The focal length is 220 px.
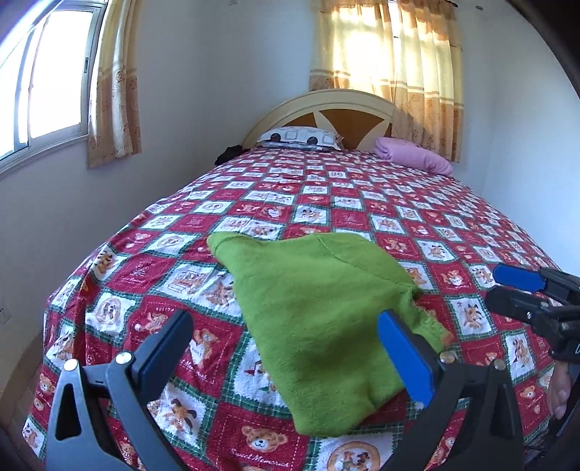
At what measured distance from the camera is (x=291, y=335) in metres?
0.204

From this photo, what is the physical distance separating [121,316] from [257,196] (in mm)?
490

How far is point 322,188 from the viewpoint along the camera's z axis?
0.717 meters

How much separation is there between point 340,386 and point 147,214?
0.622 meters

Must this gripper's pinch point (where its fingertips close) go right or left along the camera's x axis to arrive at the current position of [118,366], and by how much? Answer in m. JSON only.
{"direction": "left", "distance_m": 0.060}

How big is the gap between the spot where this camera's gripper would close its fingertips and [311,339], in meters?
0.092

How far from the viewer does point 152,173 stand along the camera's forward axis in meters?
1.283

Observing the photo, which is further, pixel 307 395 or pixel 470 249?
pixel 470 249

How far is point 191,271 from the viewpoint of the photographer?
34.0 centimetres

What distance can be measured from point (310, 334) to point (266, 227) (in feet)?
0.986

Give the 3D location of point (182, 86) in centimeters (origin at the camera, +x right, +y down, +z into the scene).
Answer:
(-83.8, -132.5, 134.2)

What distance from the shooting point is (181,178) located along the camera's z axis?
1.640 meters

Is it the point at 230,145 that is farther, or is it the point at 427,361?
the point at 230,145

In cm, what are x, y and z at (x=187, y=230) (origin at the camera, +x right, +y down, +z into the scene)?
(-20.9, -3.5, 45.3)

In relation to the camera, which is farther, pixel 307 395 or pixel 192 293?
pixel 192 293

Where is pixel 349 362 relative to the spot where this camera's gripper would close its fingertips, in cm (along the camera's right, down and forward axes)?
(6.5, 7.8, 5.8)

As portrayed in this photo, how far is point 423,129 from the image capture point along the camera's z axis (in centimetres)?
149.2

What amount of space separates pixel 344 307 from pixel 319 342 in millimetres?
54

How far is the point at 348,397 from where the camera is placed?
0.158 m

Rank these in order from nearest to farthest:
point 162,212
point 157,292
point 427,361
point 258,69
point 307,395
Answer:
point 427,361, point 307,395, point 157,292, point 162,212, point 258,69

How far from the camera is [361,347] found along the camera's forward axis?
0.199 meters

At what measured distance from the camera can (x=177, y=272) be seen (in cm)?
33.5

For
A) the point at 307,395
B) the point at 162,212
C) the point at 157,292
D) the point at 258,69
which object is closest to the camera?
the point at 307,395

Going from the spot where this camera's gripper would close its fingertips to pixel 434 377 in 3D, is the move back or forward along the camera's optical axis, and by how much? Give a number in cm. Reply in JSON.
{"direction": "back", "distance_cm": 7.6}

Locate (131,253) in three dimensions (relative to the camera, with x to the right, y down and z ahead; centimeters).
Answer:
(-30.4, 1.4, 37.0)

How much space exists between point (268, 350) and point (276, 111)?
1.906 metres

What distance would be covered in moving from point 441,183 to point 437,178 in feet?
0.527
